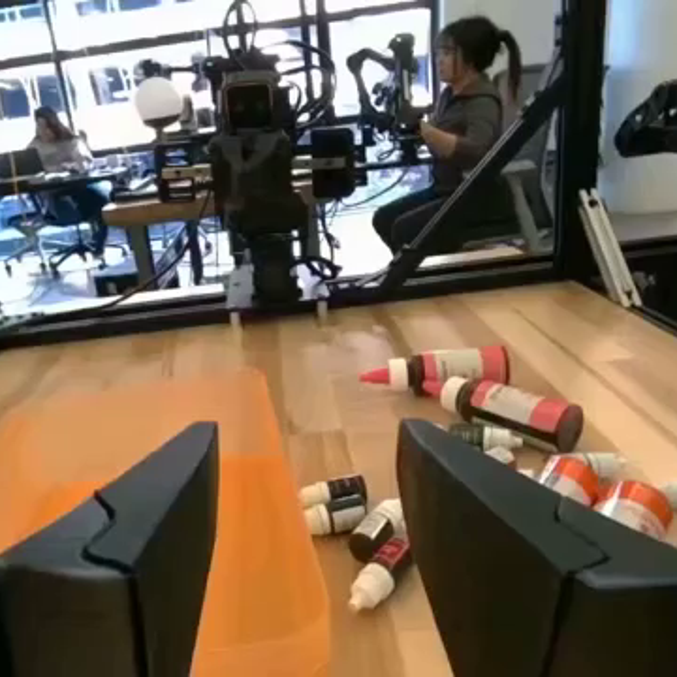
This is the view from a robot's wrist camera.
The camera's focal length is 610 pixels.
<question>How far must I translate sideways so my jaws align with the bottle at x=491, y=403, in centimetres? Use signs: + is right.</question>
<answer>15.6</answer>
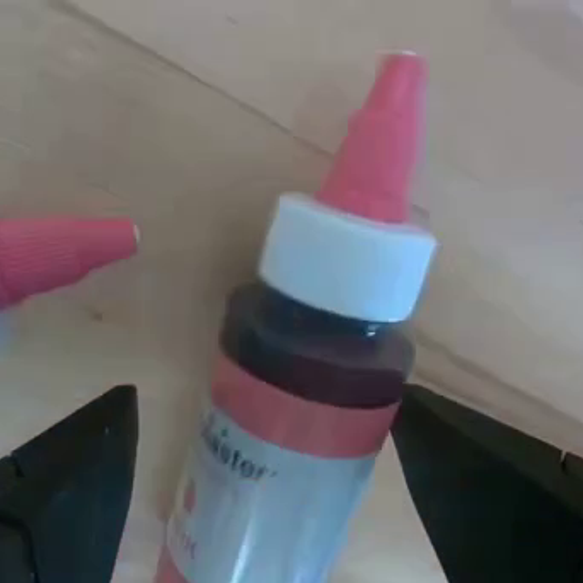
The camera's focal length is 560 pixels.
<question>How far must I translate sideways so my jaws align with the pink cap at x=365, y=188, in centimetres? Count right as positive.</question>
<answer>1.3</answer>
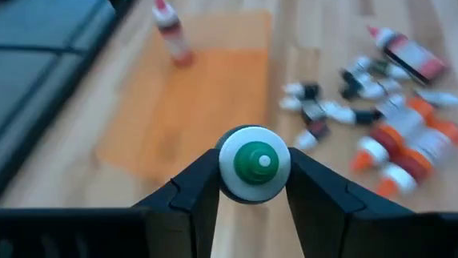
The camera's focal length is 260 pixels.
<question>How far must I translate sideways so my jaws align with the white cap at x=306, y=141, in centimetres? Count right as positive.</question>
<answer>8.0</answer>
